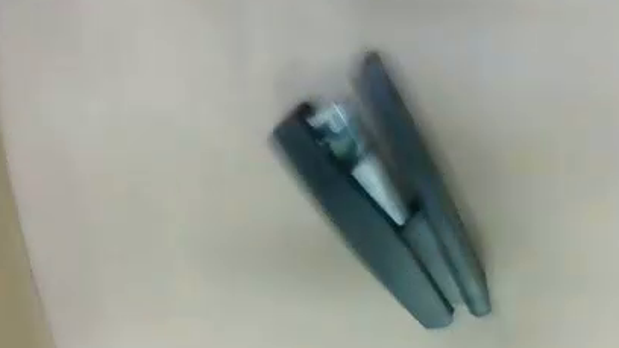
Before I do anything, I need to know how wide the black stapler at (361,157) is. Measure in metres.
0.048 metres

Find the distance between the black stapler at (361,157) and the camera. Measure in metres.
0.217 metres

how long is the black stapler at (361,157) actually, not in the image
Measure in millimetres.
108 millimetres

